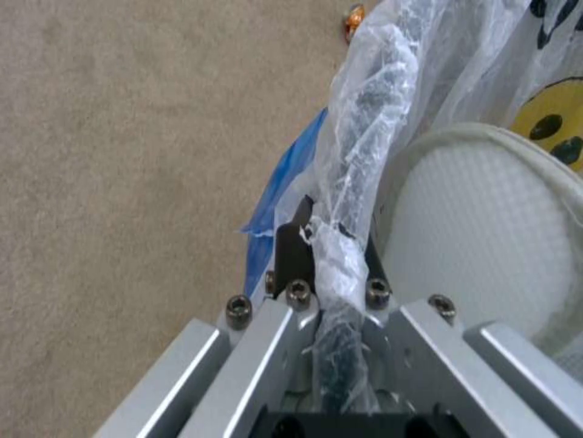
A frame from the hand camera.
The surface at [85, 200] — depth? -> Approximately 0.405 meters
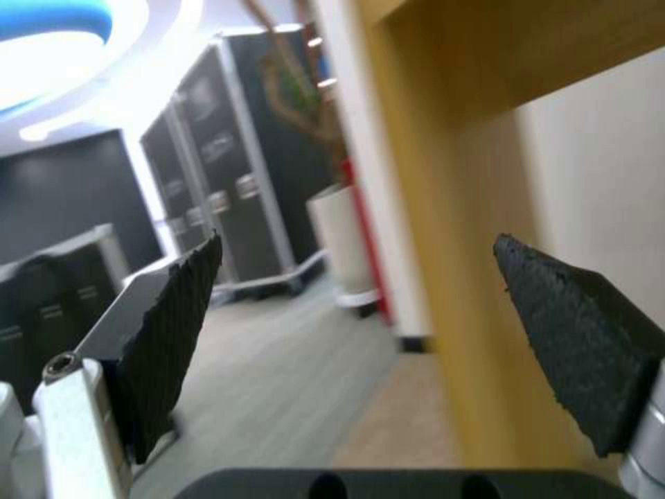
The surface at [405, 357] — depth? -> Approximately 1.180 meters
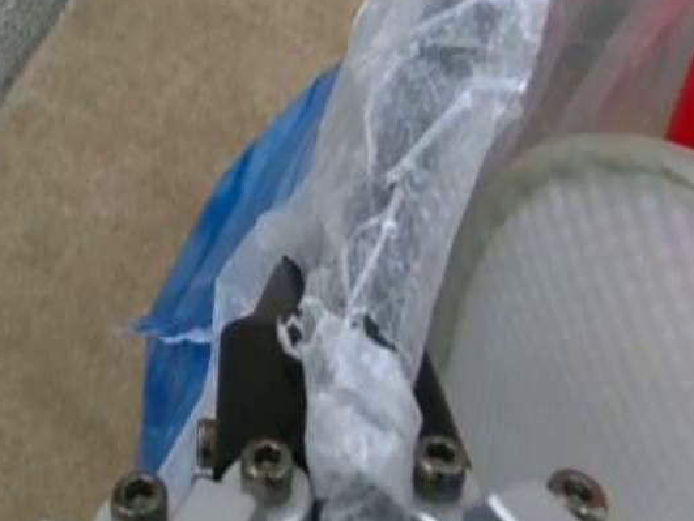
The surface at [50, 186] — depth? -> Approximately 0.459 meters
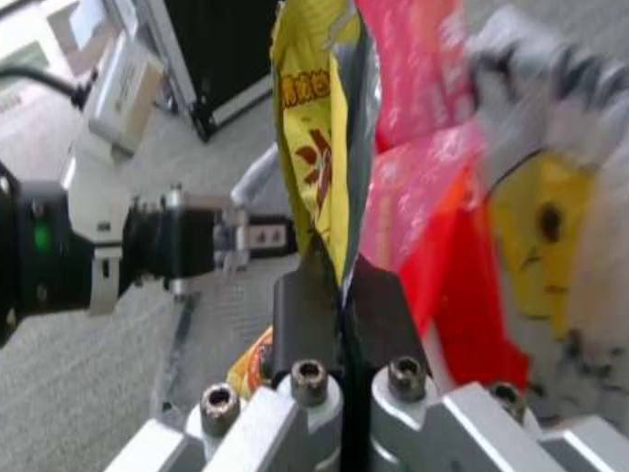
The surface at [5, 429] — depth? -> Approximately 0.777 meters
